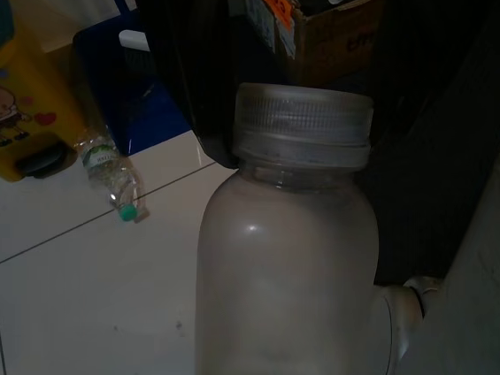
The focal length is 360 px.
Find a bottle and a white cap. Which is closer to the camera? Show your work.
Bottle: pixel (111, 177), depth ≈ 58.2 cm
White cap: pixel (296, 126), depth ≈ 7.6 cm
Compare the depths: 7.6 < 58.2
Closer to the camera: white cap
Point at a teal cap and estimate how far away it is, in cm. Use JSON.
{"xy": [128, 212], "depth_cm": 55.0}
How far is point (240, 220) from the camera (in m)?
0.090
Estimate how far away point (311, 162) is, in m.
0.079
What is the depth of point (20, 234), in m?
0.575
